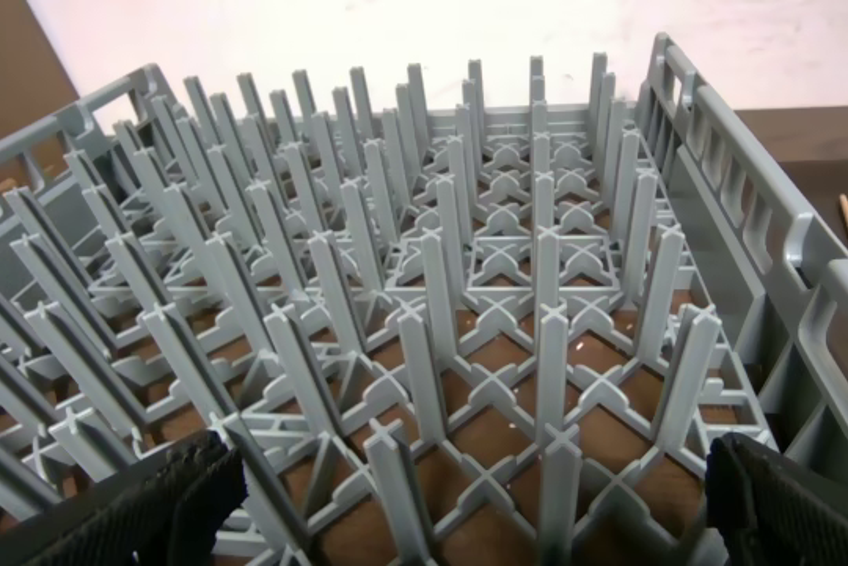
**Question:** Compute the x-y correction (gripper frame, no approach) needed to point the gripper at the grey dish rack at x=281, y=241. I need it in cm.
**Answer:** 11 cm to the left; 4 cm down

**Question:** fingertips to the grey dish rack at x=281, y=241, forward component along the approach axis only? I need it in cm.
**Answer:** ~22 cm

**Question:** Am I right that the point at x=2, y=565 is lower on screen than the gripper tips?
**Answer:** yes

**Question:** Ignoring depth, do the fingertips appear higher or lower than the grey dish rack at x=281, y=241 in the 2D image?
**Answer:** lower

